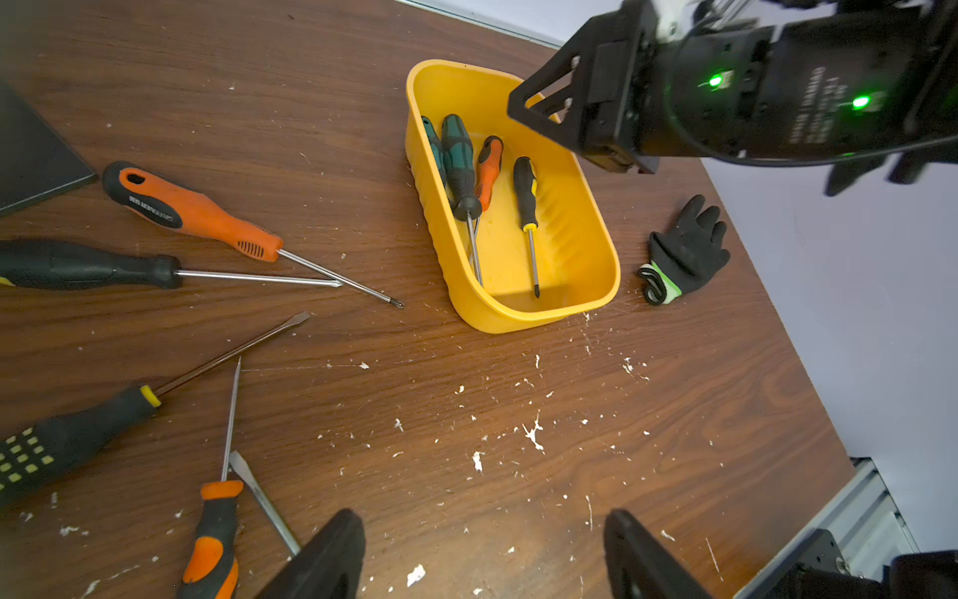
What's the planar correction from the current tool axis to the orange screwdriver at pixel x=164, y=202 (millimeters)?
left: 203 millimeters, up: 56 millimeters
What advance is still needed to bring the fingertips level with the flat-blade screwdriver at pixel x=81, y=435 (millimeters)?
approximately 68 millimeters
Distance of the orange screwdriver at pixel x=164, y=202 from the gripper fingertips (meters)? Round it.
approximately 0.27 meters
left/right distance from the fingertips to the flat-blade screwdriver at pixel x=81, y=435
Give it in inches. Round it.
left: 8 inches
